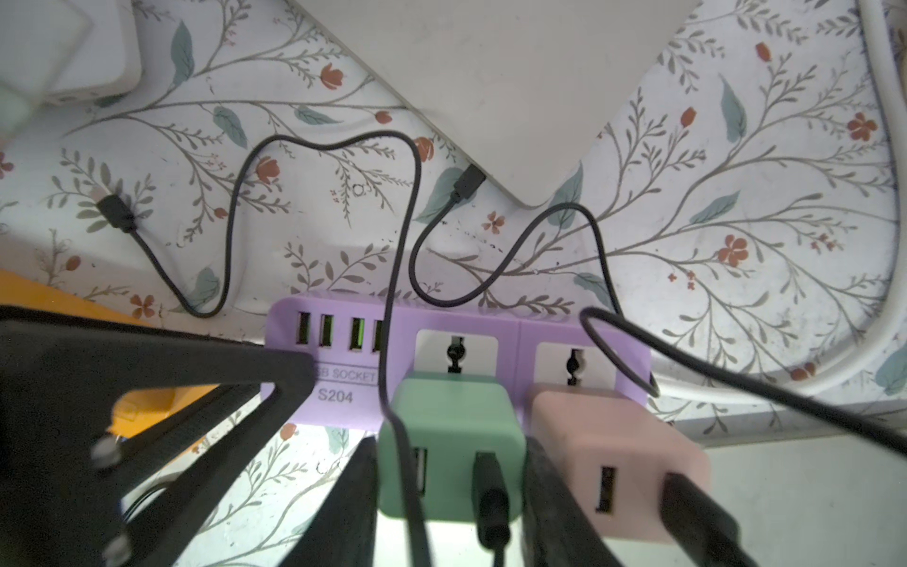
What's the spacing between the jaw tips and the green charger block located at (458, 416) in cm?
1.7 centimeters

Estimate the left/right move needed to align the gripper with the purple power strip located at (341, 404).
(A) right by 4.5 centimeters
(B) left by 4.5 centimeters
B

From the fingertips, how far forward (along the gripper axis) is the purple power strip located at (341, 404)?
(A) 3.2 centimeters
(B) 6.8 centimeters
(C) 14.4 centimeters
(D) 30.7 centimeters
A

